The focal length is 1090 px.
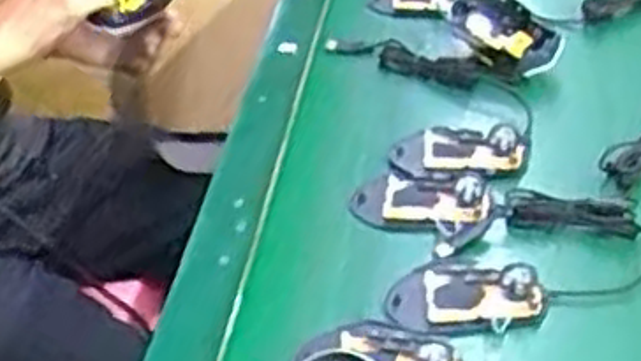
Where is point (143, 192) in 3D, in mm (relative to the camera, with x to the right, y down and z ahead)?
(-191, 14, 1203)

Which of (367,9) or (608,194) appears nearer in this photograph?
(608,194)

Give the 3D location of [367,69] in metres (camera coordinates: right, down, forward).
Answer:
(0.044, -0.104, 1.018)

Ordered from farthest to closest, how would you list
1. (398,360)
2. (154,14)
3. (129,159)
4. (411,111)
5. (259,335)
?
(129,159) → (154,14) → (411,111) → (259,335) → (398,360)

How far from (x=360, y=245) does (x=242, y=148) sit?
7.20 inches

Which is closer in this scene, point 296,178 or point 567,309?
point 567,309

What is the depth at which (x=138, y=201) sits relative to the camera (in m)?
1.203

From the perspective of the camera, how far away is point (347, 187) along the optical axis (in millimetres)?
859

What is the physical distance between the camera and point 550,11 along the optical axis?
3.417 feet

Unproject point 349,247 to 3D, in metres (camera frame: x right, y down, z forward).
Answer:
(0.022, 0.050, 0.818)

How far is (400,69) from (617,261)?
1.061 ft

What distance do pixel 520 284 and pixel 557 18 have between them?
38.7 cm

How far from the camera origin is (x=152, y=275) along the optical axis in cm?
119.2

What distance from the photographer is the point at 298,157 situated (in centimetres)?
90.6

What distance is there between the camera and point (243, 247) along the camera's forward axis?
83.8cm

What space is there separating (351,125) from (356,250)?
15.6 cm

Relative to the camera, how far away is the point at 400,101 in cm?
96.7

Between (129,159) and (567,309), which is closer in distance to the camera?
(567,309)

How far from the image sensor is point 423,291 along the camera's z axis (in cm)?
75.4

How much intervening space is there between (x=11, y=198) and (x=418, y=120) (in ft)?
1.402

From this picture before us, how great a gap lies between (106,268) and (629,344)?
66.8cm

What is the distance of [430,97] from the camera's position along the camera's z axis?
96.8 centimetres

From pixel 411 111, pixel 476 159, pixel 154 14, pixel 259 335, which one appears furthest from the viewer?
pixel 154 14
